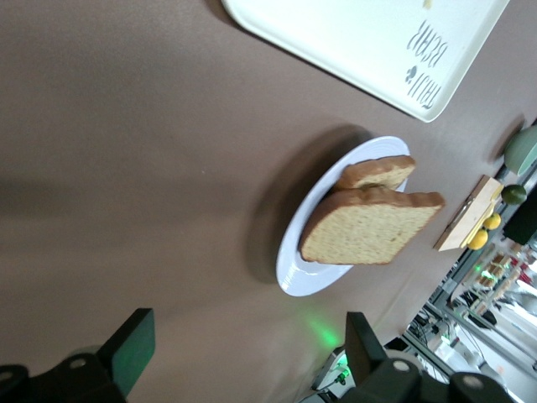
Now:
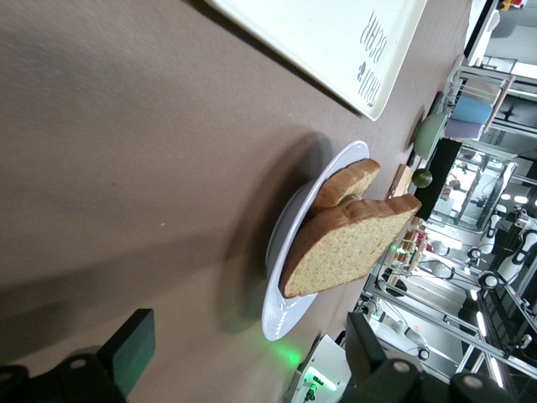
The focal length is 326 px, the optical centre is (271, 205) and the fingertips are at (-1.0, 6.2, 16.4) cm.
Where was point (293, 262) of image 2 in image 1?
[309, 228]
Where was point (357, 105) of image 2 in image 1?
[401, 105]
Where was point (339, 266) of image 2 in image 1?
[355, 244]
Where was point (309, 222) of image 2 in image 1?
[327, 197]
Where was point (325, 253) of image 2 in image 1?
[339, 226]
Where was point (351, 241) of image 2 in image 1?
[366, 222]
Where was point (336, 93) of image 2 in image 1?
[372, 93]
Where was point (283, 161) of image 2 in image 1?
[315, 144]
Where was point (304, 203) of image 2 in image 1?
[322, 179]
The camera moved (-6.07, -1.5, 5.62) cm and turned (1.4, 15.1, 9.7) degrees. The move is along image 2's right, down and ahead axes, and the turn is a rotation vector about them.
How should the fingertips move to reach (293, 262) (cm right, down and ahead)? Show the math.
Match in image 1: (309, 228)
Lens distortion: small
With the camera's turn undone = (309, 228) rotated by (-1.4, -15.1, -9.7) degrees = (227, 237)
Parallax in x = 227 - 293 = -66 px
Pixels from centre = 227 - 271 = -44 px
Depth = (focal length * move right - pixels from centre * move ahead) / parallax = (326 * (-6.07) - (-44) * 5.62) / (-66) = (-1978.82 - (-247.28)) / (-66) = -1731.54 / (-66) = 26.2 cm
Right of the camera = (x - centre x) * depth / focal length = (293 - 271) * 26.2 / 326 = 1.8 cm
Down from the camera = (y - centre y) * depth / focal length = (262 - 205) * 26.2 / 326 = 4.6 cm
From the fingertips = (right, down, depth) - fingertips = (1.8, 4.6, 26.2) - (-1.0, 6.2, 16.4) = (2.8, -1.6, 9.8) cm
If I closed now, would that point be between the fingertips? no
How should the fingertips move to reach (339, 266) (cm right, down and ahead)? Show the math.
Match in image 1: (355, 244)
Lens distortion: small
With the camera's turn undone = (355, 244) rotated by (-1.4, -15.1, -9.7) degrees = (274, 244)
Parallax in x = 274 - 339 = -65 px
Pixels from centre = 274 - 271 = 3 px
Depth = (focal length * move right - pixels from centre * move ahead) / parallax = (326 * (-6.07) - 3 * 5.62) / (-65) = (-1978.82 - 16.86) / (-65) = -1995.68 / (-65) = 30.7 cm
Right of the camera = (x - centre x) * depth / focal length = (339 - 271) * 30.7 / 326 = 6.4 cm
Down from the camera = (y - centre y) * depth / focal length = (266 - 205) * 30.7 / 326 = 5.7 cm
From the fingertips = (right, down, depth) - fingertips = (6.4, 5.7, 30.7) - (-1.0, 6.2, 16.4) = (7.4, -0.5, 14.3) cm
If I closed now, would that point be between the fingertips? no
